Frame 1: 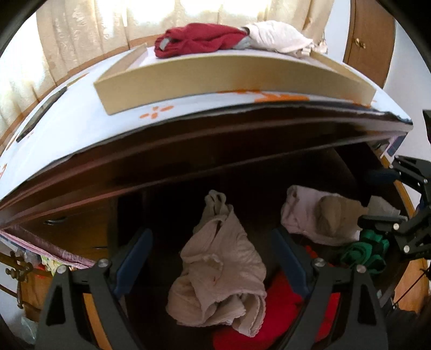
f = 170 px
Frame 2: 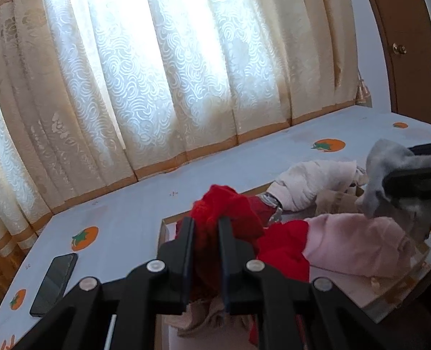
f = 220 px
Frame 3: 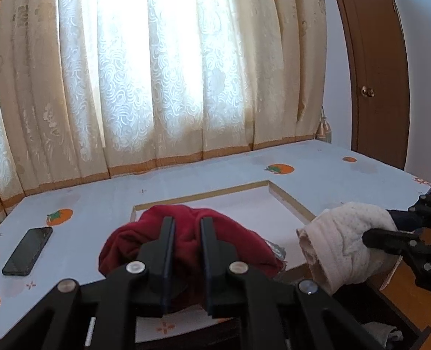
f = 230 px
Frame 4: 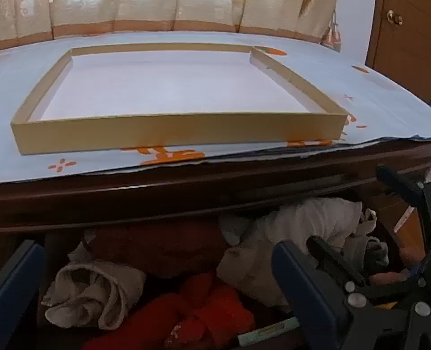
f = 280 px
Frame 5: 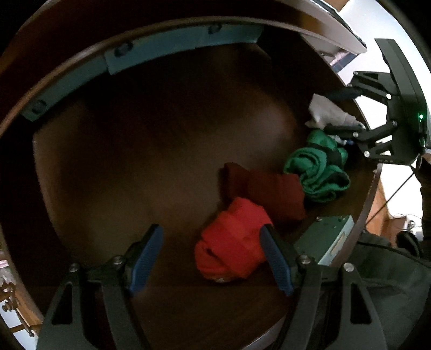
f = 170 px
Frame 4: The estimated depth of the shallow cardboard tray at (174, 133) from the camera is 8.0 in.
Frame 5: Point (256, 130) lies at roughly 6.9 in from the camera.
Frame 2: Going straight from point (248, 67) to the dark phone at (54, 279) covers 26.5 in.
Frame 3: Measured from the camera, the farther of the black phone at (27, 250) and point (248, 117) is point (248, 117).
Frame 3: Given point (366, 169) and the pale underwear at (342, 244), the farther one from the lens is point (366, 169).
